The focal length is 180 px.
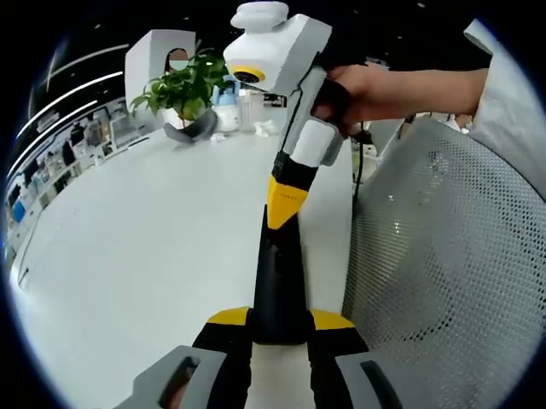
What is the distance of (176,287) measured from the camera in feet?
0.438

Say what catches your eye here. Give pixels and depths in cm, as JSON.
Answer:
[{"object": "white counter", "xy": [153, 239], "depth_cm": 17.5}, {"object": "potted plant", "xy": [182, 89], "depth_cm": 38.0}, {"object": "remote control", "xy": [277, 290], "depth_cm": 11.9}]

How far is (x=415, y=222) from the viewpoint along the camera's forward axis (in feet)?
0.434

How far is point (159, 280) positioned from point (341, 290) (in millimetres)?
168

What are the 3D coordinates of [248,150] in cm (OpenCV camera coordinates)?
(-7.7, -15.8, 38.4)

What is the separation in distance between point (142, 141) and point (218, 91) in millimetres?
528

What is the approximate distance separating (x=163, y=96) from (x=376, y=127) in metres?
1.301

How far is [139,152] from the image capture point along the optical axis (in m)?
0.464

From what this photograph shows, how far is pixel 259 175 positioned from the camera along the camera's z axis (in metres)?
0.289

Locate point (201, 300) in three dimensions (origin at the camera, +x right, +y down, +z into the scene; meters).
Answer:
(-0.067, 0.066, 0.128)

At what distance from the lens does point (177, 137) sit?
0.392 meters

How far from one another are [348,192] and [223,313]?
0.236 m

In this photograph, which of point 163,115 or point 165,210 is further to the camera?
point 163,115

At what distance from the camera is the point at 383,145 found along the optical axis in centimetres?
89.8

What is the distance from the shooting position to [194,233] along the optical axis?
186mm

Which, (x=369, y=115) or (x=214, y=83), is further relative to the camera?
(x=214, y=83)

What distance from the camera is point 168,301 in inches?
4.80

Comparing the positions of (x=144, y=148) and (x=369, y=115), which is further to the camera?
(x=144, y=148)
